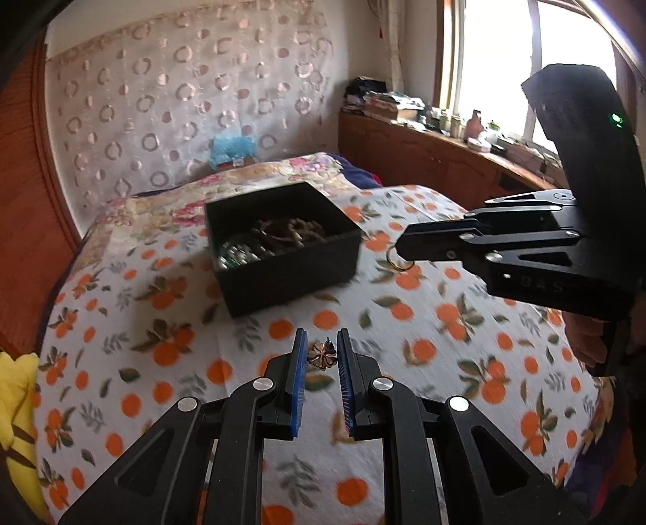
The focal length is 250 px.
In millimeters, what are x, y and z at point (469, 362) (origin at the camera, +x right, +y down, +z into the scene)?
(126, 75, 176)

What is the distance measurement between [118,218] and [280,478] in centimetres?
126.8

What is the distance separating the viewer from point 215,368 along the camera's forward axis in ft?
0.558

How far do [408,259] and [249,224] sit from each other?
198 mm

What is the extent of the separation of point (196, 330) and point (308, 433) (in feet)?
0.420

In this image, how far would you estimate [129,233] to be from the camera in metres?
0.820

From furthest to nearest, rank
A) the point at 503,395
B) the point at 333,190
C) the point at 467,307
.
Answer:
1. the point at 333,190
2. the point at 467,307
3. the point at 503,395

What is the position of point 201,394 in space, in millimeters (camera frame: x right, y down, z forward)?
(-89, 89, 153)

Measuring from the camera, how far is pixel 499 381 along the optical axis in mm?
160

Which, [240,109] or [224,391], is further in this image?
[240,109]

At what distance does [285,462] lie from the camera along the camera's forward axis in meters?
0.123

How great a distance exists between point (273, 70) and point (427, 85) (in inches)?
47.84

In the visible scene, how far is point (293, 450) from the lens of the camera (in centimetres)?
13.0

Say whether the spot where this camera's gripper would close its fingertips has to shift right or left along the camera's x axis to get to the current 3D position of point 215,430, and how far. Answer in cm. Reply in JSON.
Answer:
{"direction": "left", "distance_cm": 3.4}

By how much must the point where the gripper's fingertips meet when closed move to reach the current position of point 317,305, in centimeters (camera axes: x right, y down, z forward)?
(-0.4, -0.7, 9.1)

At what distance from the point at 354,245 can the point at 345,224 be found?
0.087 feet

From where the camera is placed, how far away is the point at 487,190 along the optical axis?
3.437 ft

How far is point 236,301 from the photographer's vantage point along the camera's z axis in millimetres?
194

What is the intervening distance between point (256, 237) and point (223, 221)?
0.045 metres

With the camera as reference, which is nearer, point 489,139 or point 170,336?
point 170,336

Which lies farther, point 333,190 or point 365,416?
point 333,190

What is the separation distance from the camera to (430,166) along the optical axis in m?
1.334

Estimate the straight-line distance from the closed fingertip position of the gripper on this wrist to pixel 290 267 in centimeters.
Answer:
8.2

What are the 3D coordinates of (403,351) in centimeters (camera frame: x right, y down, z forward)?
(6.5, 6.2, 18.7)

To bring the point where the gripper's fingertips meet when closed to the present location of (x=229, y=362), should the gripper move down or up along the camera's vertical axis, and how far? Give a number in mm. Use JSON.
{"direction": "down", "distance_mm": 33}

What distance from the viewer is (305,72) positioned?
4.978 feet

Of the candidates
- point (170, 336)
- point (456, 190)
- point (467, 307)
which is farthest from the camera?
point (456, 190)
